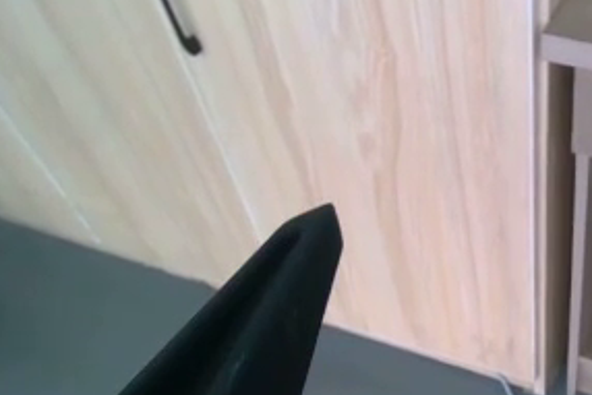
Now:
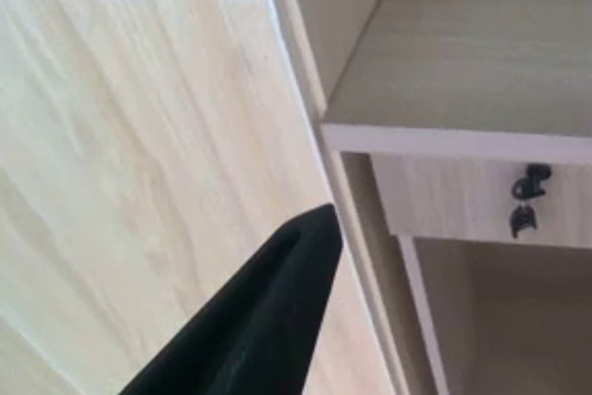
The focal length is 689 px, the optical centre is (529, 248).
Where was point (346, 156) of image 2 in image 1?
[553, 67]
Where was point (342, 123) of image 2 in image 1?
[560, 35]
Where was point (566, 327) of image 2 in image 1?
out of view
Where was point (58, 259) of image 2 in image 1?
[289, 130]
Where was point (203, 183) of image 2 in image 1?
[428, 76]
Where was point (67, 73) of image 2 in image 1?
out of view
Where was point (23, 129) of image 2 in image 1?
[299, 7]
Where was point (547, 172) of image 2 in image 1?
out of view
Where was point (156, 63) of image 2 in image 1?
out of view
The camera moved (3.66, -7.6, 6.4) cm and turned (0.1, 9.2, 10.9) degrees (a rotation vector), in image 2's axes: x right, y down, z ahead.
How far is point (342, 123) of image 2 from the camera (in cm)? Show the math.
Same point in image 1: (560, 35)
Lens distortion: small
With the camera's turn undone = (560, 35) rotated by (-0.1, -9.2, -10.9) degrees = (408, 43)
Disparity in y = 43 - 123 = -80 px
Pixels from centre = 43 - 248 = -205 px
Depth = (focal length * move down - pixels from centre * move ahead) / disparity = (689 * (-7.6) - (-205) * 6.4) / (-80) = (-5236.4 - (-1312)) / (-80) = -3924.4 / (-80) = 49.1 cm
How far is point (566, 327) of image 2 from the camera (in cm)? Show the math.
Same point in image 1: out of view, so can't triangulate
Estimated depth ~ 99.8 cm
